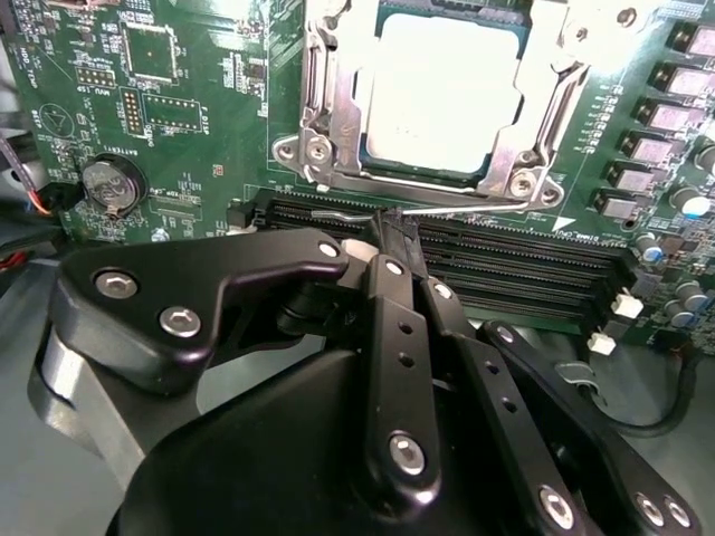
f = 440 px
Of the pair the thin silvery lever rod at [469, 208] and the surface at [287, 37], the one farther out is the thin silvery lever rod at [469, 208].
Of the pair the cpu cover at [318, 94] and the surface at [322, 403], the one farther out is the cpu cover at [318, 94].
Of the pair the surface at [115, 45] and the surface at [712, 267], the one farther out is the surface at [712, 267].
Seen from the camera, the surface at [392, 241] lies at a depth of 0.136 m.
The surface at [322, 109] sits 0.141 m from the camera.
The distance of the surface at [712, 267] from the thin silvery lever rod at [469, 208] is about 0.097 m.
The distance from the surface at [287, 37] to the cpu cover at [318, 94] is 0.019 m.
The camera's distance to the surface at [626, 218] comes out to 0.157 m.
